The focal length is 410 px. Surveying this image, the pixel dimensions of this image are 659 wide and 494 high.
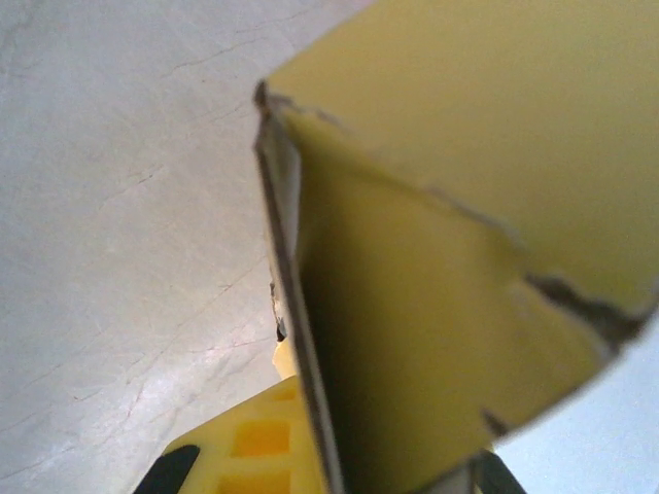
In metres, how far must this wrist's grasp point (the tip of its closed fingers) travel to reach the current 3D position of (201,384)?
0.178

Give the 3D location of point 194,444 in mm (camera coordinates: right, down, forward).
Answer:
(-20, 31, 63)

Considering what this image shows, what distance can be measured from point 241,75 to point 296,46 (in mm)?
47

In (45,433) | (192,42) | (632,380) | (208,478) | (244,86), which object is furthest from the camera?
(632,380)

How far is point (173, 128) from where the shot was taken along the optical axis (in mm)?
218

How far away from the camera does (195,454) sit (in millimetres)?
61

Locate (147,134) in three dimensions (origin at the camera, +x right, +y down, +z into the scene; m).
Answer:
(-0.092, -0.060, 0.210)

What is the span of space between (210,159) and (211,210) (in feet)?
0.097

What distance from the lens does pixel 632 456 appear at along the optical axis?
0.433m

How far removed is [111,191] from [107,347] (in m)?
0.081

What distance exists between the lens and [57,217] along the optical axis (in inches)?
7.42

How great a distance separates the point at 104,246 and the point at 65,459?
0.110 meters

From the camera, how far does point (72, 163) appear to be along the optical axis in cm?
19.0

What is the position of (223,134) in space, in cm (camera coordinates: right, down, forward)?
(-5.8, -6.7, 23.7)

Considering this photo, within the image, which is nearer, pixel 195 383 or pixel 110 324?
pixel 110 324

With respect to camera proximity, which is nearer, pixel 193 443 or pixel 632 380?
pixel 193 443

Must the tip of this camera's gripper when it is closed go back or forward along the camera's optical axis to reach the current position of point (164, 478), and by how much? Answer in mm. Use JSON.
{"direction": "back", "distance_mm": 37}

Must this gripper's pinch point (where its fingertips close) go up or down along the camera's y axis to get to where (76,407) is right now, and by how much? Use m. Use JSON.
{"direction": "down", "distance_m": 0.045}

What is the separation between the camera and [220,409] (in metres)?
0.257

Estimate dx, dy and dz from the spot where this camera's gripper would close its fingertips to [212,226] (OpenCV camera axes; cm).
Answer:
(-6.6, -4.8, 14.7)

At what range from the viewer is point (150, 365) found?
8.86 inches

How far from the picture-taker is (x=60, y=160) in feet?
0.613

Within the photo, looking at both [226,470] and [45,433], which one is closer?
[226,470]

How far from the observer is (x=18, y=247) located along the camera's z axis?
180 millimetres

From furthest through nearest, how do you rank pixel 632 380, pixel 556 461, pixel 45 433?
pixel 556 461 > pixel 632 380 > pixel 45 433

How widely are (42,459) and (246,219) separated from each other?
0.529ft
